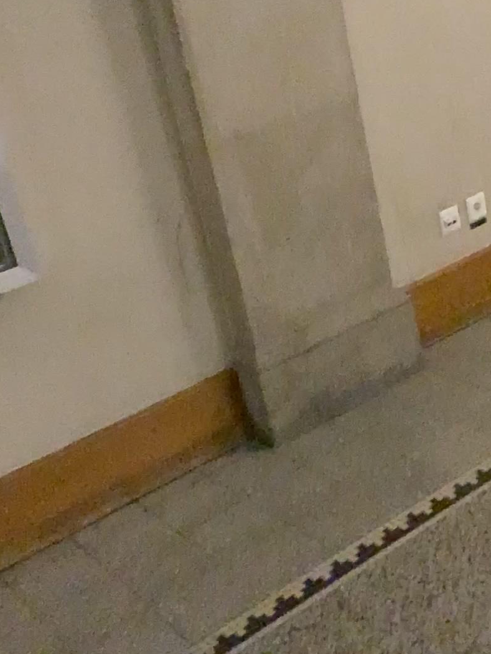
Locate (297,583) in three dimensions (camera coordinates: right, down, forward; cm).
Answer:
(12, 58, 227)

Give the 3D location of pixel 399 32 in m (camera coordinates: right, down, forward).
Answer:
(0.48, -0.92, 3.03)

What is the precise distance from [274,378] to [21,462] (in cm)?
74

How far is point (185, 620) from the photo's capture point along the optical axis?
2.24m

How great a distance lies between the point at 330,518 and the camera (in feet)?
8.22

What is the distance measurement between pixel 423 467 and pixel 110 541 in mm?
850

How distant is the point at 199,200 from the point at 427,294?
943 mm

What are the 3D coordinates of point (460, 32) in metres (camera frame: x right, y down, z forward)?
(0.70, -0.96, 3.17)

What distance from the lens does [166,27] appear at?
2.58 m

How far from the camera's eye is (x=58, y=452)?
2.69 m

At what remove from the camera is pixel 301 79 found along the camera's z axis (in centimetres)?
276

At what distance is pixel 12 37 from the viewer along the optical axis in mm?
2417

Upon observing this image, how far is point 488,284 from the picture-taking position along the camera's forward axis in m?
3.44

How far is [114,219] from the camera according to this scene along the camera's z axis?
8.70 feet

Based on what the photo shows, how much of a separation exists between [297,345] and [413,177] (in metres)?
0.72

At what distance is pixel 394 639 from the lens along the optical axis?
2.02 metres
